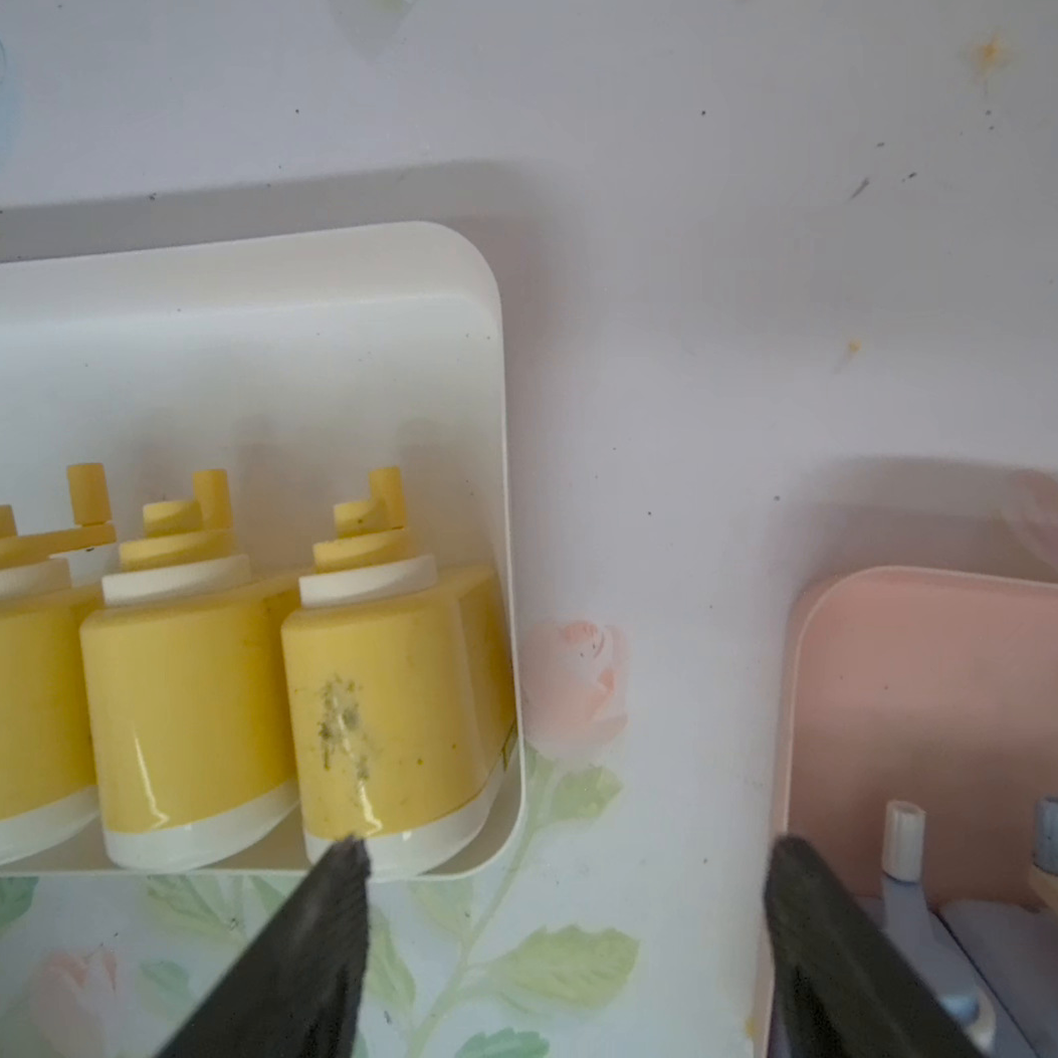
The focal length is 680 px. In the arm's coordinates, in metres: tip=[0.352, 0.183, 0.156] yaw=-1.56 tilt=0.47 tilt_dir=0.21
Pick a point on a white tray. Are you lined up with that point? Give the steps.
White tray: at (293, 361)
Where the gripper would land: (611, 629)
Gap right in the picture ≈ -0.119 m
Gap up in the picture ≈ 0.089 m
Picture right, in the arm's axes = (cos(yaw), sin(yaw)) = (cos(-1.56), sin(-1.56)) = (0.011, -1.000)
Picture up, in the arm's axes = (-sin(yaw), cos(yaw)) = (1.000, 0.011)
Move = gap right · picture right + gap up · picture up = -0.119 · (0.011, -1.000) + 0.089 · (1.000, 0.011) = (0.088, 0.120) m
Goal = tip + move = (0.352, 0.183) + (0.088, 0.120) = (0.440, 0.303) m
Distance to move = √(0.088² + 0.120²) = 0.149 m
Lined up (within 0.02 m)? 0.149 ≥ 0.02, so no
